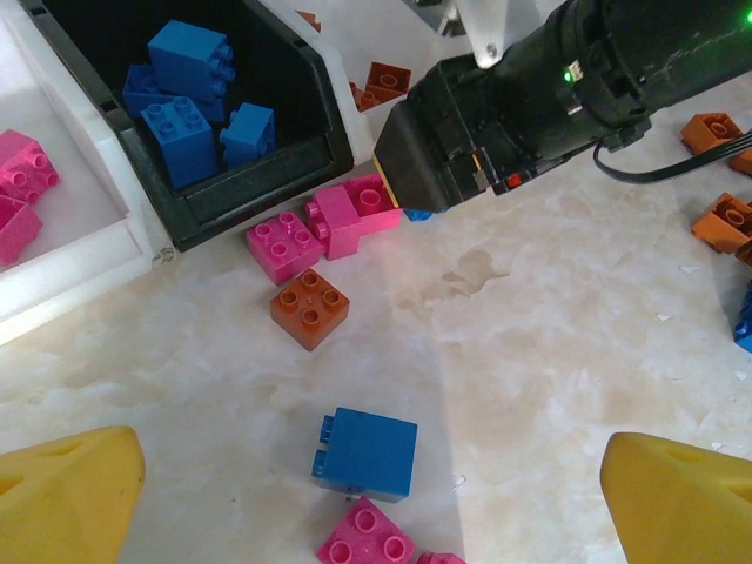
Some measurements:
The horizontal direction the pink lego at 367,539 must move in the image to reach the black container at 98,35 is left.
As seen in the photo, from the orange lego at 309,308 the gripper is off to the right.
In this shot, the vertical image direction of the blue lego at 369,457 with respect to the orange lego at 309,308 is down.
